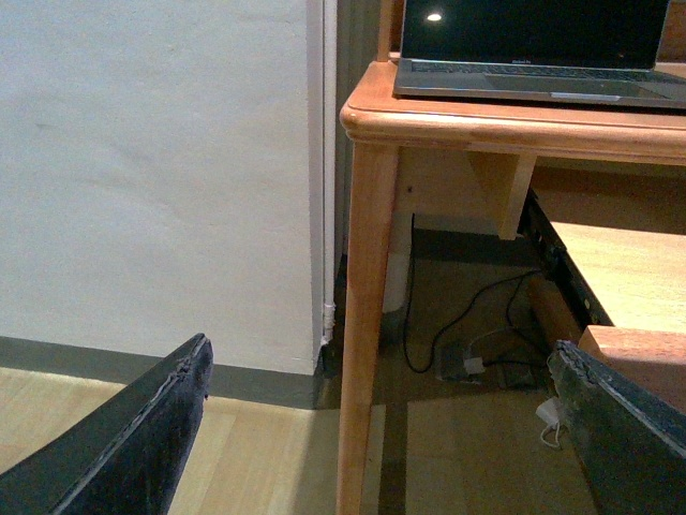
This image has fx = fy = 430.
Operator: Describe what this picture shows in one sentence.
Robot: A laptop sits open on a wooden desk with an open drawer, next to a white wall, with black cables near the floor under the desk and two dark gripper fingers at the bottom edges of the view.
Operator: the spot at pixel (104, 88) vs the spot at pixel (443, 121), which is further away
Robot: The spot at pixel (104, 88)
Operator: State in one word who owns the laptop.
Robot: Unknown
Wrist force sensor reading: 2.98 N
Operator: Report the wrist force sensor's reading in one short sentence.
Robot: The wrist force sensor reads 2.98 N.
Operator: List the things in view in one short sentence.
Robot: There is a laptop, a wooden desk with an open drawer, a white wall, some cables, a pale floor and two dark gripper fingers.
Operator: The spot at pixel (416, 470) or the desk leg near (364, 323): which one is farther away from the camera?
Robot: The spot at pixel (416, 470)
